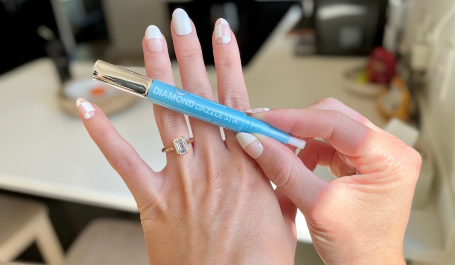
[request] What's the depth to the blue pen-shaped stick at pixel (188, 101)?
[reply] Looking through the camera, the blue pen-shaped stick at pixel (188, 101) is about 238 mm away.
[request] How far away from the viewer does the silver metal cap at pixel (121, 78) sit?
[reply] From where the picture was taken, the silver metal cap at pixel (121, 78) is about 234 mm away.
[request] From where this photo was taken, how far away is pixel (267, 207)?
[reply] In this image, the depth of pixel (267, 207) is roughly 245 mm.
[request] Give me the range from the camera to pixel (389, 219).
[reply] Pixel (389, 219) sits 246 mm from the camera.
